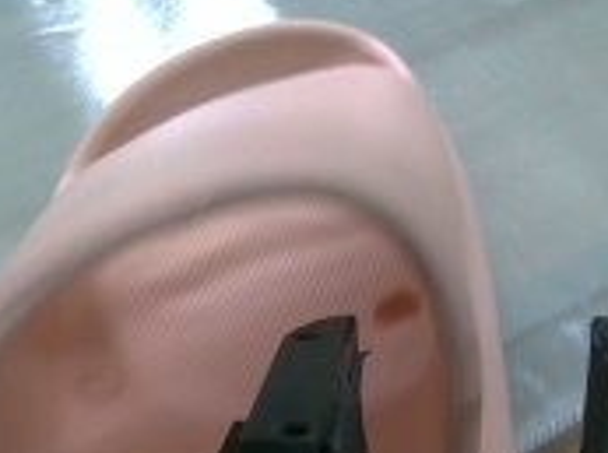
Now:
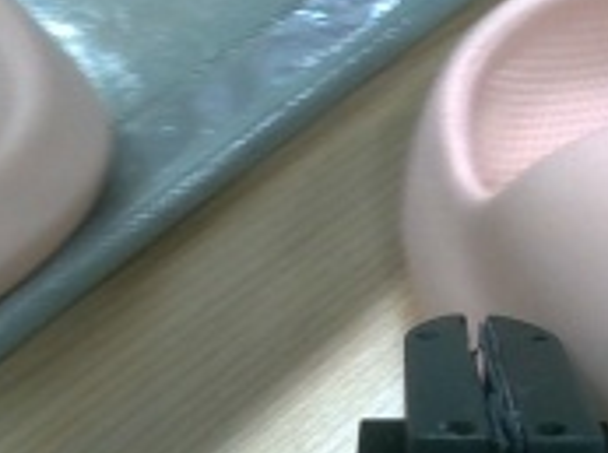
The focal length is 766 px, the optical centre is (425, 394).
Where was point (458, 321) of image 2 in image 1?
on the gripper
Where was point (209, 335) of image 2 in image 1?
out of view
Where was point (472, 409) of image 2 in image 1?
on the gripper
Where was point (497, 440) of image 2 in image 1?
on the gripper
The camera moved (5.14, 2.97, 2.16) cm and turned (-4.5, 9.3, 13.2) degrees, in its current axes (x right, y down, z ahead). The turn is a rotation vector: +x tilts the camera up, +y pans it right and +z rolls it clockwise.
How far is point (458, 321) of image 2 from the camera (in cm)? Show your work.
In image 1: it moves with the camera, so can't triangulate
Depth ~ 11.0 cm
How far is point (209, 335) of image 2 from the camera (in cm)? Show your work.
In image 1: out of view, so can't triangulate
Depth ~ 14.7 cm
